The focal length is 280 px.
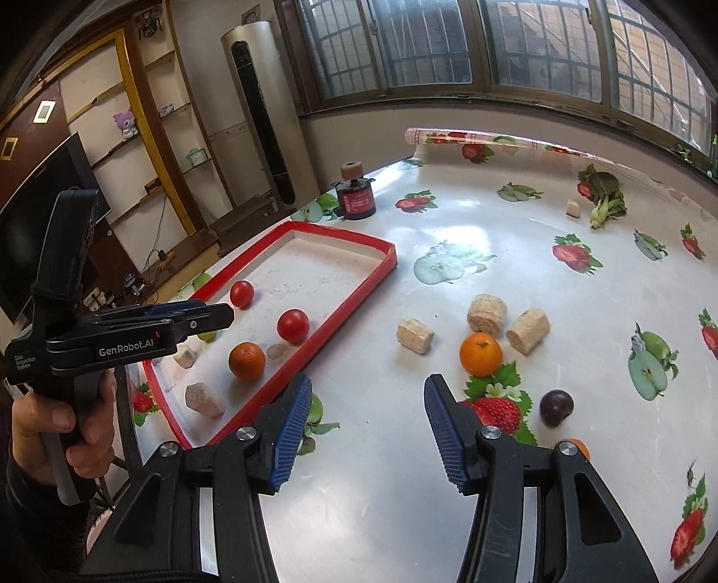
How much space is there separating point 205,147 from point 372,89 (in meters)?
1.223

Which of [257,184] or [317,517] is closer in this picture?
[317,517]

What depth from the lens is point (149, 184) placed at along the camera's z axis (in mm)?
1346

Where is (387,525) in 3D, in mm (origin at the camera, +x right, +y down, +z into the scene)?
(14, 144, 142)

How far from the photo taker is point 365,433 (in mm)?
195

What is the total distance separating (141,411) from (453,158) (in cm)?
71.3

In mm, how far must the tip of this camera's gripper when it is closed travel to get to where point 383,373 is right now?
103

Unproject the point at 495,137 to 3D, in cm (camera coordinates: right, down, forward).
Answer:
(24.6, -32.9, 41.2)

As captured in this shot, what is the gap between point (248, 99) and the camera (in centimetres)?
132.3

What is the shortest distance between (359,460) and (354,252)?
0.254 metres

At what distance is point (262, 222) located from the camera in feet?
4.065

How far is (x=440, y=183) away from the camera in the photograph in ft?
1.579

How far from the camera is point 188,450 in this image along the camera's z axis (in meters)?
0.067

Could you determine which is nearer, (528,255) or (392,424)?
(392,424)

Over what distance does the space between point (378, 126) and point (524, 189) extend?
53.63 inches

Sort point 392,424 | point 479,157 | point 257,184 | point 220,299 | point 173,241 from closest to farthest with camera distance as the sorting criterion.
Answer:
1. point 392,424
2. point 220,299
3. point 479,157
4. point 173,241
5. point 257,184

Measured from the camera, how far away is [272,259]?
38.9cm

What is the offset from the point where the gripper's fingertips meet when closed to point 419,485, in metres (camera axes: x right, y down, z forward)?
(0.035, 0.084, 0.030)

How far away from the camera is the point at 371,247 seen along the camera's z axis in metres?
0.331

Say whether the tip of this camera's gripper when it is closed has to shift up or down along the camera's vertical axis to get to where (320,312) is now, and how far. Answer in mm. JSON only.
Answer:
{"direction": "up", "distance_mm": 32}

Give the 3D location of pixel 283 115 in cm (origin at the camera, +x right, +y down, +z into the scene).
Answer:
(-56.8, -132.9, 149.9)

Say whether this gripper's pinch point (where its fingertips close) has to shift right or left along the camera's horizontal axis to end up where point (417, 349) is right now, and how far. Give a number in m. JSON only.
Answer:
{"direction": "right", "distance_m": 0.042}

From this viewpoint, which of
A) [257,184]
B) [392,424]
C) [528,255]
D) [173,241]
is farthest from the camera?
[257,184]

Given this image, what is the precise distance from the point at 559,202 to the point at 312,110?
1995 mm

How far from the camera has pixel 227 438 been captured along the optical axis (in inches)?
2.80

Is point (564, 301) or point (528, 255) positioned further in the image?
point (528, 255)

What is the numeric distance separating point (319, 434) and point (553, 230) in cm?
39.2
